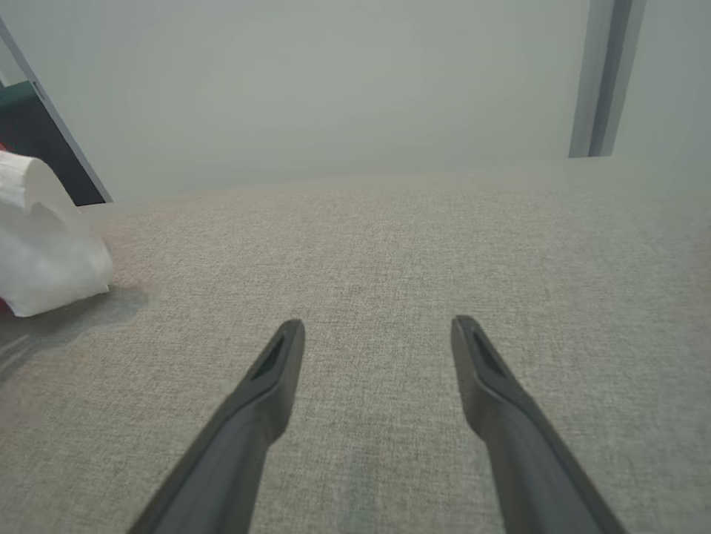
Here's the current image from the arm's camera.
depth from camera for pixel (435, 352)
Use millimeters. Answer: Approximately 166mm.
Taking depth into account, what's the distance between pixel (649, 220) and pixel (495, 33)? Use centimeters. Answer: approx 43.1cm
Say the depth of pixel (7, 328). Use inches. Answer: It's 10.1in away.
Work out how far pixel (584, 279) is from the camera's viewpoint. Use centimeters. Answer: 18.7cm.
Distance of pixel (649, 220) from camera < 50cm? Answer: yes
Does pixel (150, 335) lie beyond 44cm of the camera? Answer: no
